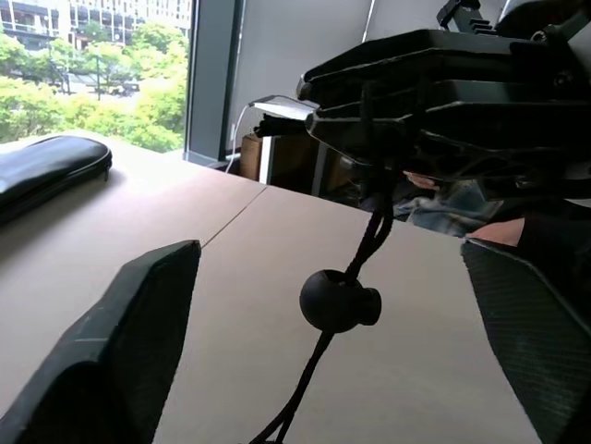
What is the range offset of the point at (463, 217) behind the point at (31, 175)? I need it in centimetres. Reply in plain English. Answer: The point at (463, 217) is 50.3 cm farther back.
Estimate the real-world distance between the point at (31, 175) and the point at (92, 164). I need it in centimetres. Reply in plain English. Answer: About 9.5 cm, straight-line.
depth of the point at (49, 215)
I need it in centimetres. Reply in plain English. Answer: I'd say 41.2 cm.
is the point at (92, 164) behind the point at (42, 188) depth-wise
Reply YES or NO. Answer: YES
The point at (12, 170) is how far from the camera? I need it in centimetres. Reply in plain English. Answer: 41.2 cm from the camera.
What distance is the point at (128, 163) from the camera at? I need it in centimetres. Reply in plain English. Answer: The camera is 60.4 cm from the point at (128, 163).
